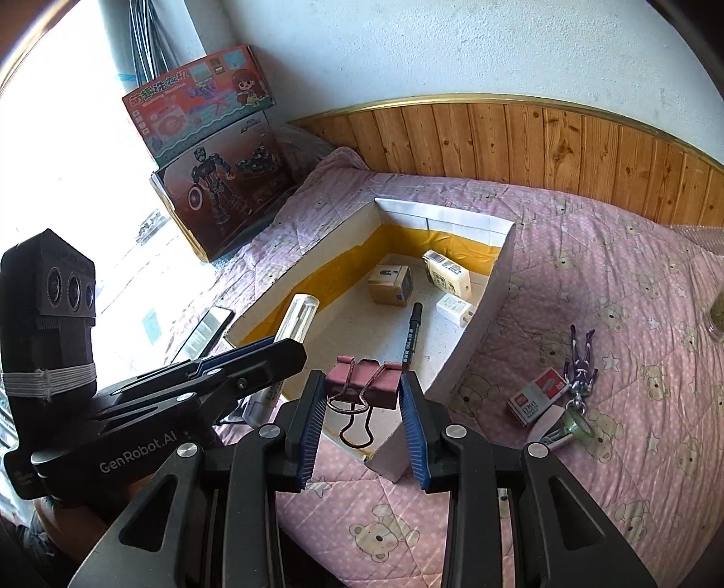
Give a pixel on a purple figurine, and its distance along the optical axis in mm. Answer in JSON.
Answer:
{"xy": [581, 372], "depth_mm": 242}

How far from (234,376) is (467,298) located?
13.30 inches

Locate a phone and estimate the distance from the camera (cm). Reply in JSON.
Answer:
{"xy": [204, 330], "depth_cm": 50.7}

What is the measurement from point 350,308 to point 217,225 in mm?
561

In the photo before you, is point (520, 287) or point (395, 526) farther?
point (520, 287)

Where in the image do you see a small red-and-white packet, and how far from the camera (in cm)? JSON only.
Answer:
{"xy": [536, 398], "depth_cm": 24.3}

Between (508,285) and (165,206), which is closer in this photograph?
(508,285)

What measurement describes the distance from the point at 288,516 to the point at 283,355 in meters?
0.24

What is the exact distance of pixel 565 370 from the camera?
0.26m

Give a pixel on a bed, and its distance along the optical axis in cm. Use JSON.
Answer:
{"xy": [588, 253], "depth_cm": 36.3}

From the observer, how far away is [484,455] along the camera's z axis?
0.216ft

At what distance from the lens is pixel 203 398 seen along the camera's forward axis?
9.0 centimetres

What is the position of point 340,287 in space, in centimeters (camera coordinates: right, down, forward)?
(-3.2, -2.8, 41.8)

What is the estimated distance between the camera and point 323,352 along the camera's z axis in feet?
1.28

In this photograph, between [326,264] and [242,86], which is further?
[242,86]

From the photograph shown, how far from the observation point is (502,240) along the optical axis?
0.31 meters

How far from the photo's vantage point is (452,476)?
0.07 meters

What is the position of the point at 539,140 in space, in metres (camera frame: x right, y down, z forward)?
(0.395, -0.369, 0.445)

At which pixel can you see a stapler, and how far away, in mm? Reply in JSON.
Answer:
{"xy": [550, 432], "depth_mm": 213}

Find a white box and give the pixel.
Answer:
(487, 317)

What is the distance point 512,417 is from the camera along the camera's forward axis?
0.836 feet

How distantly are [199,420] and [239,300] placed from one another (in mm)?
511

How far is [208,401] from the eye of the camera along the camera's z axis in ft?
0.29
